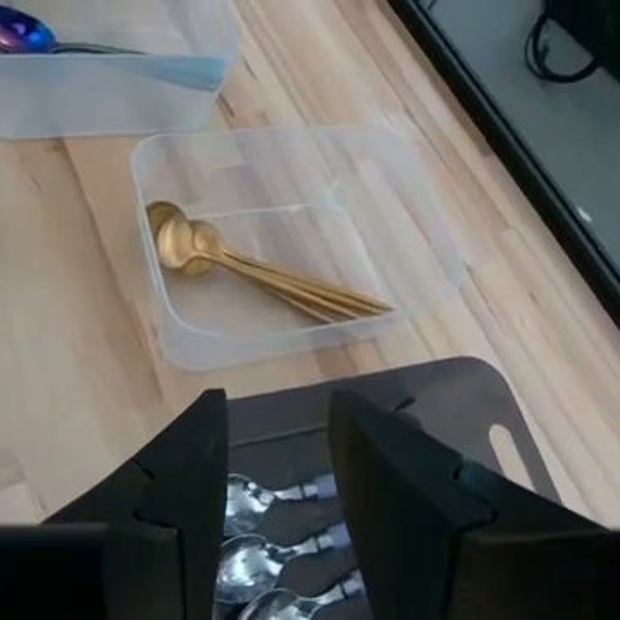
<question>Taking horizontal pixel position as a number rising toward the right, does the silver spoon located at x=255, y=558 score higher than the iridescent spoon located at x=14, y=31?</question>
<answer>yes</answer>
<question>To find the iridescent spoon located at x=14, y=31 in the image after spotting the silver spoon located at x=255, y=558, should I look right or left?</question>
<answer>left</answer>
